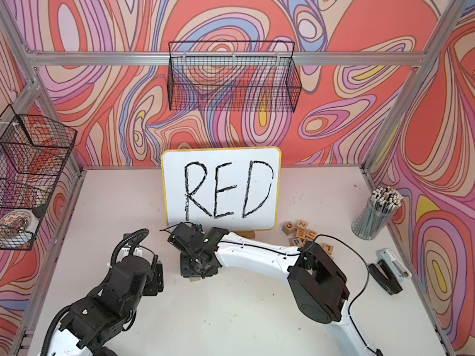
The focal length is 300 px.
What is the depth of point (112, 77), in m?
0.973
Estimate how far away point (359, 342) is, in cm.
60.5
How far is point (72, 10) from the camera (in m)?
0.824
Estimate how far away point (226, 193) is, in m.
0.922
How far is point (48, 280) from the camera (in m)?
0.949
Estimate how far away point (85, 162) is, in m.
1.242
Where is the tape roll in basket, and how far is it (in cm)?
(27, 220), 72.7 cm
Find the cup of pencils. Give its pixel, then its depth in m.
(383, 201), 0.889 m
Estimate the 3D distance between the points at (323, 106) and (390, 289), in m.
0.629
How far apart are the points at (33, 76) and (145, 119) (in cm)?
36.3
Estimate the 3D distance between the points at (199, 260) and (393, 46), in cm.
85.4
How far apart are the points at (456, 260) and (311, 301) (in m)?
0.576
